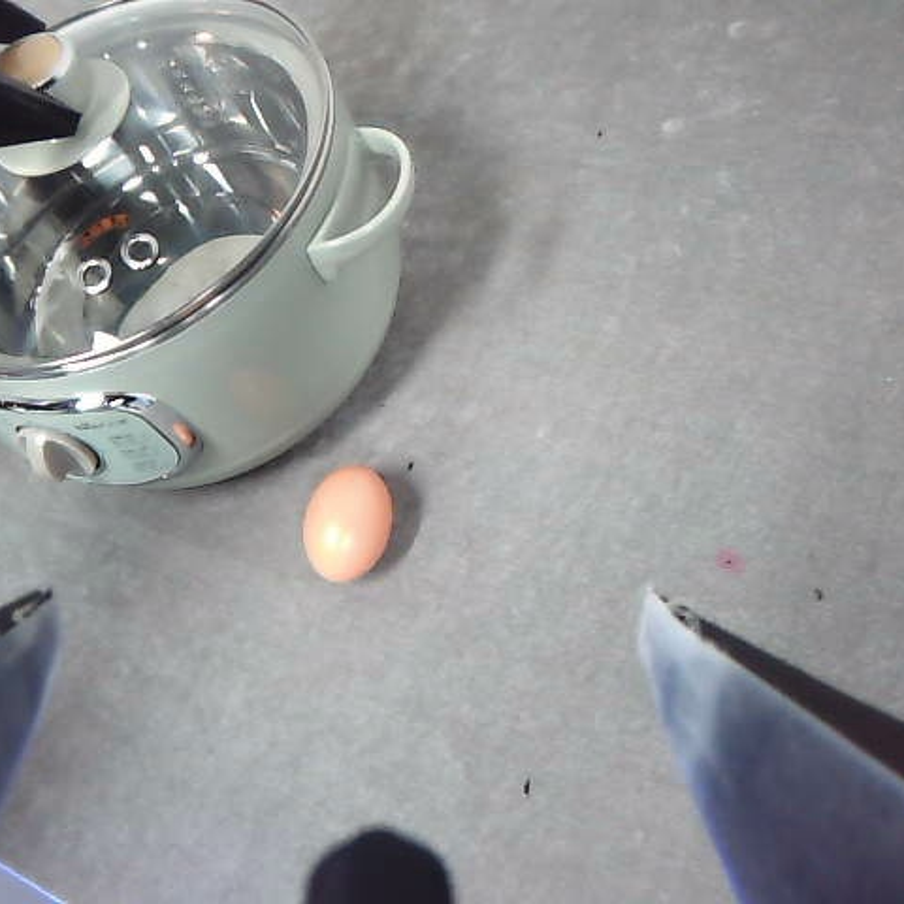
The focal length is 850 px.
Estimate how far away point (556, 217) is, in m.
0.485
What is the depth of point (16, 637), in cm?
10.9
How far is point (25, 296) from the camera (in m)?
0.464
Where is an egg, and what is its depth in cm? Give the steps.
Position in the image: (349, 526)
Edge pixels: (348, 466), (348, 581)
Size in the image = 581 - 466 = 115 px
Physical size: about 5.6 cm
Distance = focal length * physical size / size in the image = 850 * 5.6 / 115 = 41.4 cm
